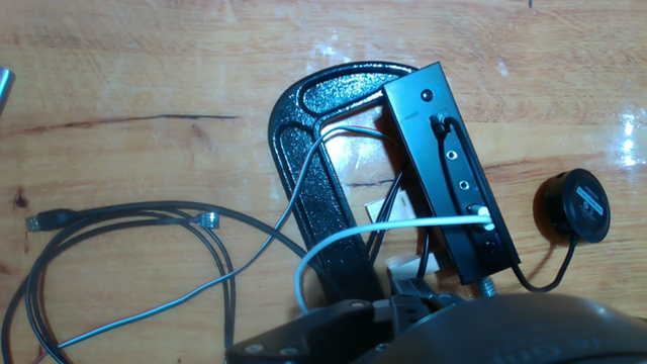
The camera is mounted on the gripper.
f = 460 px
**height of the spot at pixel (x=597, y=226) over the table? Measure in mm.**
Approx. 29mm.

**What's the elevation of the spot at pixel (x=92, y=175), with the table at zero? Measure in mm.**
Approx. 0mm.

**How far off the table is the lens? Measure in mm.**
Approx. 393mm.

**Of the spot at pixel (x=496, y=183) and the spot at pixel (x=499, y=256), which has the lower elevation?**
The spot at pixel (x=496, y=183).

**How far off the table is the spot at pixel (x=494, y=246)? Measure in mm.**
Approx. 82mm.

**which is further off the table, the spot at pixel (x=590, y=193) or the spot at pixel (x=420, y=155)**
The spot at pixel (x=420, y=155).

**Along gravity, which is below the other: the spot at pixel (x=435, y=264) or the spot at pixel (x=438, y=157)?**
The spot at pixel (x=435, y=264).

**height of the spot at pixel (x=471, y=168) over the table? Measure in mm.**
Approx. 82mm.

